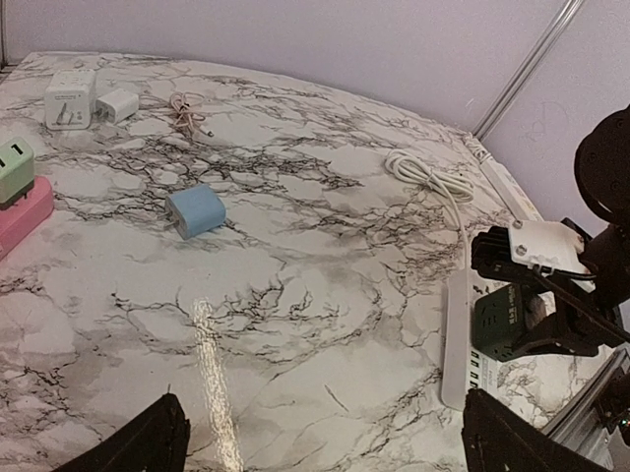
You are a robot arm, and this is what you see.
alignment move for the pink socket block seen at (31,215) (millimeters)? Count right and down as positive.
-245, -22
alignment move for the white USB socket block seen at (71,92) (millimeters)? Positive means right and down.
-275, -125
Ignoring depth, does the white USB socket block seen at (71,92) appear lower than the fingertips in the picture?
no
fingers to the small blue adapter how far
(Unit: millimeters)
231
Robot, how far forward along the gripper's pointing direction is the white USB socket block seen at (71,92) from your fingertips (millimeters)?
249
